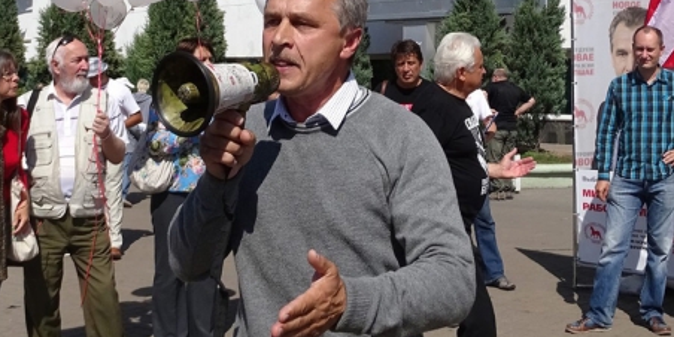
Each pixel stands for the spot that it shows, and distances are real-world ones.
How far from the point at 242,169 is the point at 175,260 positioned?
332mm

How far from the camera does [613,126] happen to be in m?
7.13

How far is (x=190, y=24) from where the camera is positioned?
77.1ft

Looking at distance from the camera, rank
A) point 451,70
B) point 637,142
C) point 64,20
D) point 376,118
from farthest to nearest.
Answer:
1. point 64,20
2. point 637,142
3. point 451,70
4. point 376,118

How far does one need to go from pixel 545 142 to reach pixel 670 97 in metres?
14.7

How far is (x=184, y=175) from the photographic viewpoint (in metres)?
6.27

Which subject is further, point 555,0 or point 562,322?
point 555,0

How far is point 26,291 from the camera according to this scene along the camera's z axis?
5783mm

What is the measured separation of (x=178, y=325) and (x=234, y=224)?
158 inches

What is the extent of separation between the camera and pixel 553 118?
2014cm

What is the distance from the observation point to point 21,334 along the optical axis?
7.20 metres

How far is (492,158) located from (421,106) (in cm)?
831

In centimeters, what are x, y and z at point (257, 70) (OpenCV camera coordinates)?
(-18, -22, 228)

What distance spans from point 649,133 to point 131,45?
21.2 meters

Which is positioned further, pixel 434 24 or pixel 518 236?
pixel 434 24

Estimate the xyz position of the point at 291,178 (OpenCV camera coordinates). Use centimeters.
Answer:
(-11, 2, 248)

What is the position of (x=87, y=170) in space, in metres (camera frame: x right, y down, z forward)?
(-1.42, 0.01, 5.66)

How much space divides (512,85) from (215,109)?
504 inches

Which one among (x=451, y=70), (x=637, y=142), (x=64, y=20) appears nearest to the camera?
(x=451, y=70)

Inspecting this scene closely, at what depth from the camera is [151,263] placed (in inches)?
385

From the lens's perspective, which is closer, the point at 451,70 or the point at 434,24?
the point at 451,70

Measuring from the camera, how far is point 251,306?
8.36 feet

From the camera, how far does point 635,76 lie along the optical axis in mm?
6978
